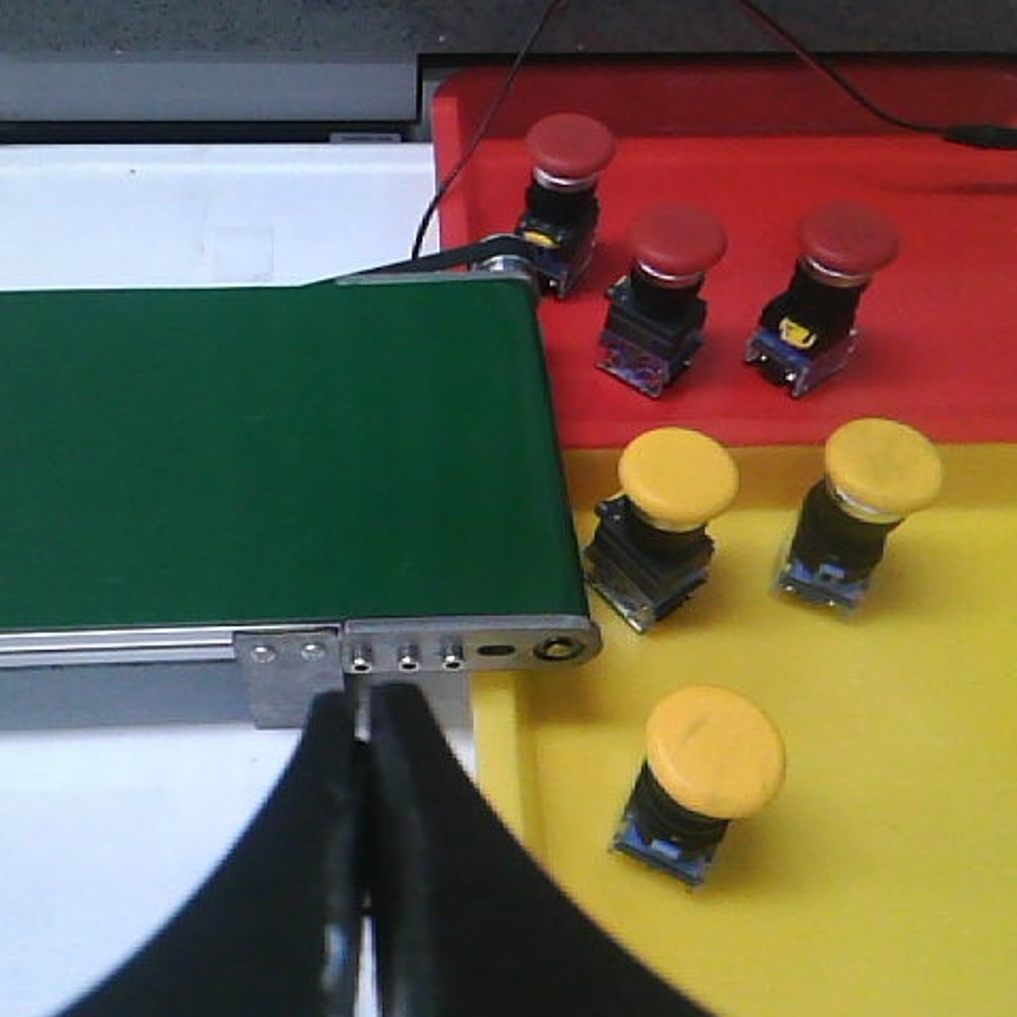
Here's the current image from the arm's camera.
- Suppose the red tray at (750, 143) gets bumped rightward in the photo. Does that move it toward the centre?
= no
- If the red button at (846, 238) were pushed to the right in the image, would it end up nearer the photo's centre?
= no
- Would swinging the camera right bring the yellow tray at (888, 886) closer to the middle of the image?
= yes
